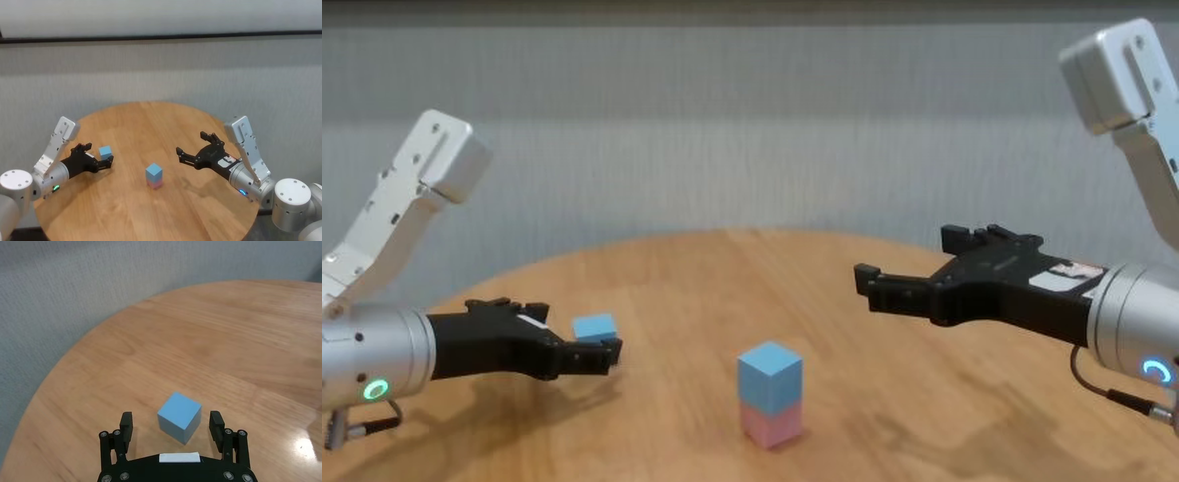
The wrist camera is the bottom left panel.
Q: Hey, how wide's the loose blue cube at (179, 416)? In metres, please. Round it.
A: Approx. 0.04 m.
